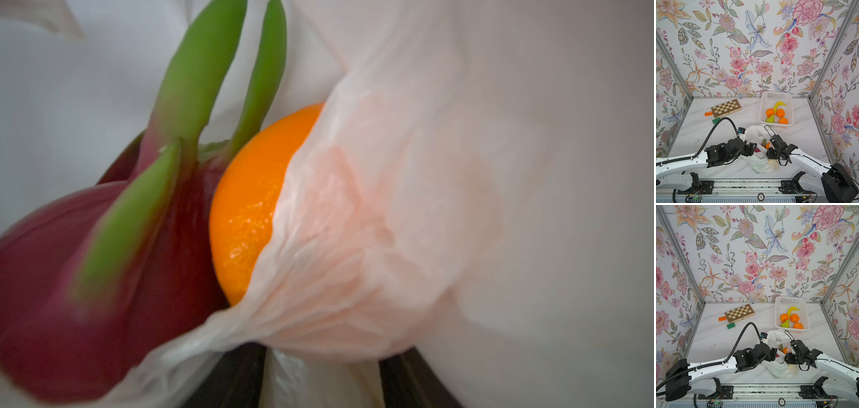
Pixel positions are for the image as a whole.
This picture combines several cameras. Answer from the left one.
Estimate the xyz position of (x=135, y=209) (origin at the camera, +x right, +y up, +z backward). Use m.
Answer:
(-0.053, -0.004, -0.066)

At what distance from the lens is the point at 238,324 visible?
2.52 inches

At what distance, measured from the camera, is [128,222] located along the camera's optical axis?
6.5cm

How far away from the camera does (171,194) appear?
72 mm

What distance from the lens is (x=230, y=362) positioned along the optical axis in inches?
2.58

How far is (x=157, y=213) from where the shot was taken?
0.226 ft

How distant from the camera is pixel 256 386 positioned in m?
0.07

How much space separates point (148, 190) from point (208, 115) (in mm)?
30

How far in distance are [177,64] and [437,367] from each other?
15.2 cm

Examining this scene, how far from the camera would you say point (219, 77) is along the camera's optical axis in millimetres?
78

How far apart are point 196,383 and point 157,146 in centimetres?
6.7

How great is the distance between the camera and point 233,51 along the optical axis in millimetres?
78

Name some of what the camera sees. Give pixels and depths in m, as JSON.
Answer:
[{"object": "orange", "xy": [247, 211], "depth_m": 0.066}]

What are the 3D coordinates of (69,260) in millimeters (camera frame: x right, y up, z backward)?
(-70, -17, -64)

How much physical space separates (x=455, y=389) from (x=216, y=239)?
11.6 centimetres
